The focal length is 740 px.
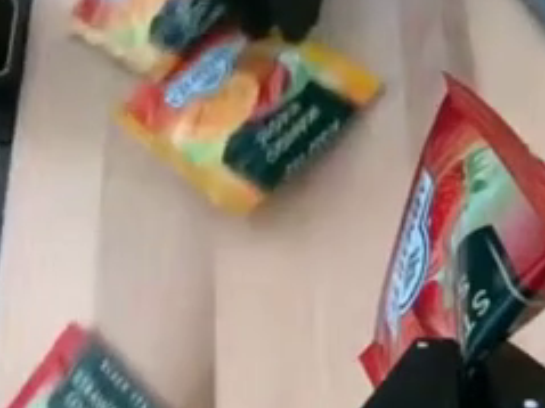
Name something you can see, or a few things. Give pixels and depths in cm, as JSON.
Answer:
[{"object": "red sachet", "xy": [475, 260], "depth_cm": 10.1}]

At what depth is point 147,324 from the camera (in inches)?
10.00

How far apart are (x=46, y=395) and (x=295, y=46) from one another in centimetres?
14.6

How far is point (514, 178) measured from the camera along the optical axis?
3.99 inches

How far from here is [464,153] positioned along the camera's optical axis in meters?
0.11

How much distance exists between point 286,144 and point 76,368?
0.10 m

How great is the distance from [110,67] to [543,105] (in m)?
0.17

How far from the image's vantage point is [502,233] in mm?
98

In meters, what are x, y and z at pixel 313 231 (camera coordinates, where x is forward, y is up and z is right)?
(0.238, -0.009, 0.014)

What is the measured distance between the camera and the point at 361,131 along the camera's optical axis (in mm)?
245

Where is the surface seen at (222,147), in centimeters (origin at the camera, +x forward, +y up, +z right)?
(26.3, 2.0, -1.6)

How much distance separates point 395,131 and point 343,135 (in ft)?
0.06

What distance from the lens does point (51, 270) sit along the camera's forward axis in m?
0.28

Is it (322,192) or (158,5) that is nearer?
(322,192)

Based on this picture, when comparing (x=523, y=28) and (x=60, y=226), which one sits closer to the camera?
(x=523, y=28)

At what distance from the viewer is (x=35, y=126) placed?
314 mm

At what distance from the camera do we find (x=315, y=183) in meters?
0.24

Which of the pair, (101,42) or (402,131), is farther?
(101,42)
